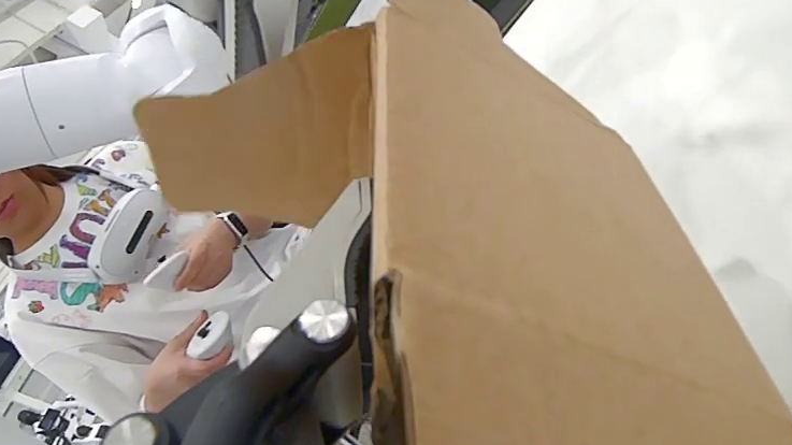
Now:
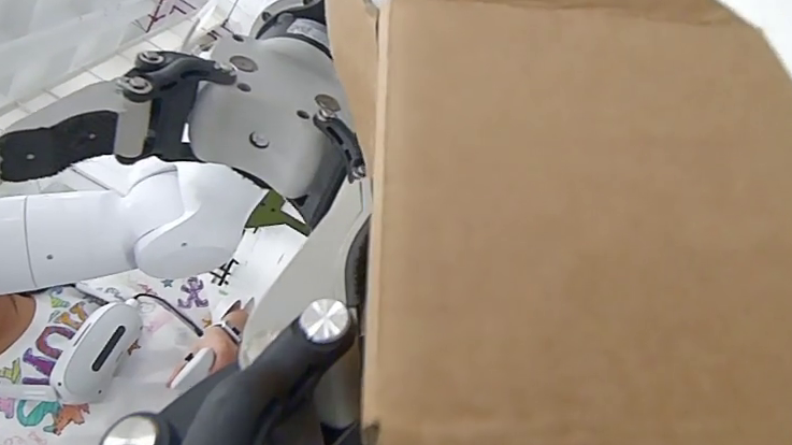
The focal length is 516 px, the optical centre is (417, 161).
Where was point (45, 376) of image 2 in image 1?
[83, 260]
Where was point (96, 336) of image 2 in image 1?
[125, 221]
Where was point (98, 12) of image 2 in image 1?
out of view
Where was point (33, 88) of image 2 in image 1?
out of view
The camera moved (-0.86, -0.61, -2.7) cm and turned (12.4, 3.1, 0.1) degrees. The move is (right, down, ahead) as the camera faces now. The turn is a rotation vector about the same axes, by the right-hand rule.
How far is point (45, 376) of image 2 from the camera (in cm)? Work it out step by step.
Same point in image 1: (83, 260)
Lens distortion: too large to triangulate
Estimated depth ≈ 68.7 cm
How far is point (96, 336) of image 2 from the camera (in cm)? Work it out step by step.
Same point in image 1: (125, 221)
Lens distortion: too large to triangulate
Estimated depth ≈ 71.0 cm
